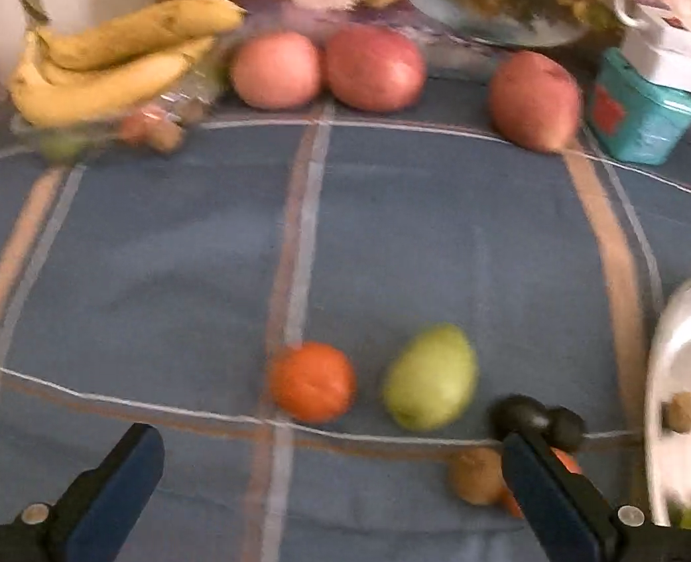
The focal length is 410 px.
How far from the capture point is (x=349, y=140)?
28.4cm

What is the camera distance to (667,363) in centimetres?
19.6

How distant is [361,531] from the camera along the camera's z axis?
0.160m

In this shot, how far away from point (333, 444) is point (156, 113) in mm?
251

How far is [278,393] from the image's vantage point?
0.176 metres

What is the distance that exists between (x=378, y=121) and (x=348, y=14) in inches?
4.39

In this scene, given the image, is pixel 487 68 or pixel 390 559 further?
pixel 487 68

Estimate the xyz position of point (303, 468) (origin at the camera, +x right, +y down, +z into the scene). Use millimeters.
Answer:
(-19, 87, 175)

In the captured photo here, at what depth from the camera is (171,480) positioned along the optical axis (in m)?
0.169

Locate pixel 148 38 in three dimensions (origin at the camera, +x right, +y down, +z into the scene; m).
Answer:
(-0.145, -0.187, 0.242)

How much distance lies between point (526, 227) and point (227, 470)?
22.6cm

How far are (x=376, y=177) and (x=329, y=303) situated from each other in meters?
0.098

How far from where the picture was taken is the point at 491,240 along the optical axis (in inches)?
9.48

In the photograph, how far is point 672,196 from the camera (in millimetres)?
277

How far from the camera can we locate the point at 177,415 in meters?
0.186

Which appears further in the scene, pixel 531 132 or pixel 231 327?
pixel 531 132

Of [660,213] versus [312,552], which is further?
[660,213]

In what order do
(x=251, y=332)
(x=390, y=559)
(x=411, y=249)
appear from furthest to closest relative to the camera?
1. (x=411, y=249)
2. (x=251, y=332)
3. (x=390, y=559)

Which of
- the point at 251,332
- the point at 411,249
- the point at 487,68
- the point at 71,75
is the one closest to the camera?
the point at 251,332

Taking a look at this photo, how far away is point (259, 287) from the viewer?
22.4 cm

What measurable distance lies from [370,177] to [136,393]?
19.5 cm

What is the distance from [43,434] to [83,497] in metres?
0.167

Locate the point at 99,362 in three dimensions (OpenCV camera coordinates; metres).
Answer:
(-0.140, 0.045, 0.198)
